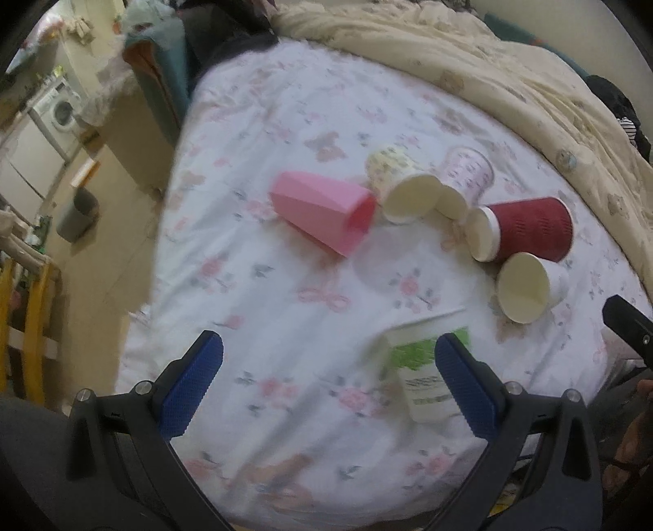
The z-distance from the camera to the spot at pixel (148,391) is six centimetres.
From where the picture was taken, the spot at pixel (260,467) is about fifteen centimetres away.
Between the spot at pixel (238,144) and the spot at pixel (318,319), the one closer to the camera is the spot at pixel (318,319).
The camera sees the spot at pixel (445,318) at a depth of sixteen centimetres.
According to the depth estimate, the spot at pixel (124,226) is eighty-five centimetres from the camera.
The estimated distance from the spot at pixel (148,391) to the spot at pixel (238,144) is thirty-three centimetres.
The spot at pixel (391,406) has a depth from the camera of eighteen centimetres.
